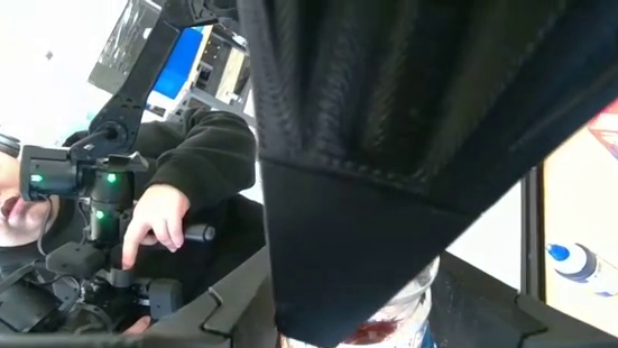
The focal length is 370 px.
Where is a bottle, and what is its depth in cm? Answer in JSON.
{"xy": [582, 267], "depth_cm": 38.8}
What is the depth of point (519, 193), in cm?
48.3
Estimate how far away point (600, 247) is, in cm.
38.2
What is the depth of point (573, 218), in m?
0.414
